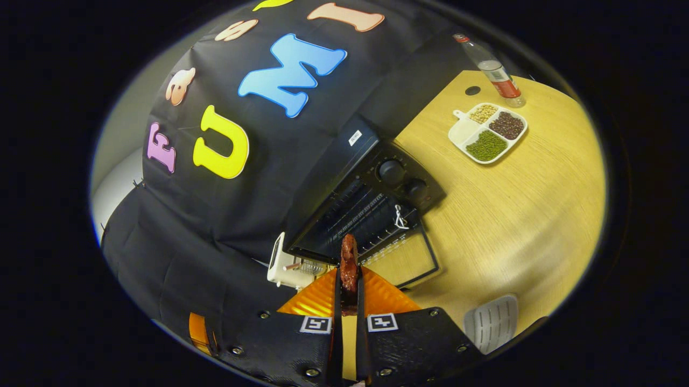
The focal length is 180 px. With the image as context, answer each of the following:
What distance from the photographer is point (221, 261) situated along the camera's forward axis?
2.724 feet

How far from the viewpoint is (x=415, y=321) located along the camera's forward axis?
55 millimetres

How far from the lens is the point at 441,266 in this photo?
22.7 centimetres

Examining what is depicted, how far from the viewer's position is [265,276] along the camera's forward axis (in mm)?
911

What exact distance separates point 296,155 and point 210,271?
111.5 cm

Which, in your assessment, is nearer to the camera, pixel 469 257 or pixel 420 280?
pixel 469 257

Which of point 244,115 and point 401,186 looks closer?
point 401,186

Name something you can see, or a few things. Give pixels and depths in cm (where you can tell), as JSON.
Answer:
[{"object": "bottle", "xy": [492, 68]}, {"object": "black electric oven", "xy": [359, 161], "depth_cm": 22.5}]

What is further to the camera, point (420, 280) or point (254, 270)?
point (254, 270)

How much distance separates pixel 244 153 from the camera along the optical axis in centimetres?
57.3

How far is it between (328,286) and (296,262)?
0.47 meters

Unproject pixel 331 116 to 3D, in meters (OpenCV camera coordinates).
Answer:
(-0.050, -0.303, 0.515)

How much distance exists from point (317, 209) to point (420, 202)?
181mm

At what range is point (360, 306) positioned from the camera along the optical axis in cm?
8.0

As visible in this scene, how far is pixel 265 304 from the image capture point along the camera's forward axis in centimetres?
90.2

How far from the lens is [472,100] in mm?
288

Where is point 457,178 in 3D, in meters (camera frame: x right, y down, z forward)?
(0.213, -0.042, 0.280)

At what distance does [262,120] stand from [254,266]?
0.93m
